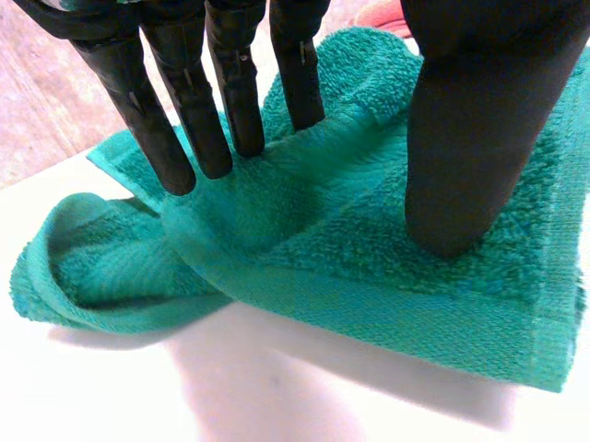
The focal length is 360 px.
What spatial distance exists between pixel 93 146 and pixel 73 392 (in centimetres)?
54.8

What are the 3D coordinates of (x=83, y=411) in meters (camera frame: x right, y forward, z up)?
(-0.091, 0.154, -0.080)

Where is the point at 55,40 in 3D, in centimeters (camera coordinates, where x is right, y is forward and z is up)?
(-36.4, 54.3, 27.8)

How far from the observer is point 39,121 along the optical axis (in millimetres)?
551

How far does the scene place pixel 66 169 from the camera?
0.514m

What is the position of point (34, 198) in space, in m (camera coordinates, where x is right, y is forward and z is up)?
(-0.317, 0.435, 0.031)

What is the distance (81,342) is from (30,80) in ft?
1.719

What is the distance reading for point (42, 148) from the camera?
56.2 centimetres

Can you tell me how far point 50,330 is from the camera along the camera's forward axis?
0.202 m

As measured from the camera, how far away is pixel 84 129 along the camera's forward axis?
1.949 ft

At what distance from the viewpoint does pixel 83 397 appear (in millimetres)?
159

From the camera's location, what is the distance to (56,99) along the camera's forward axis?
56.0 cm

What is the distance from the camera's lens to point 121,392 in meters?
0.157

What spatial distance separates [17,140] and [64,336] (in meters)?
0.489

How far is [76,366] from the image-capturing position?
0.174m
